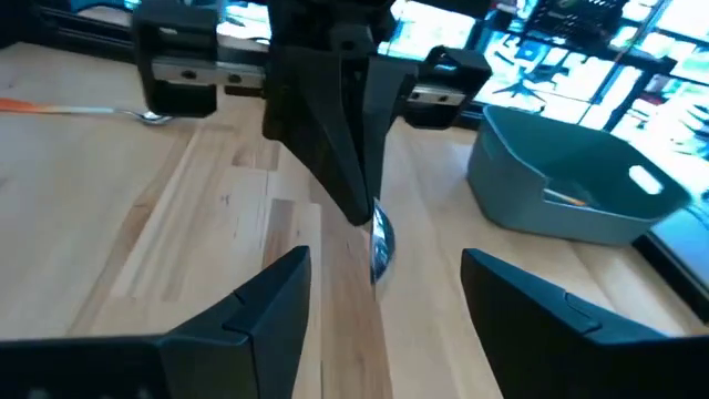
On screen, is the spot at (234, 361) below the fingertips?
yes
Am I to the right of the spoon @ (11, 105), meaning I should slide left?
yes
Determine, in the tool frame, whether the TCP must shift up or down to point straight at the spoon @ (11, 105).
up
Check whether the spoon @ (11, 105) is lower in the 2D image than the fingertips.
no
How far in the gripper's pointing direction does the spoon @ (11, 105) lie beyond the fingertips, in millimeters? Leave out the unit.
238
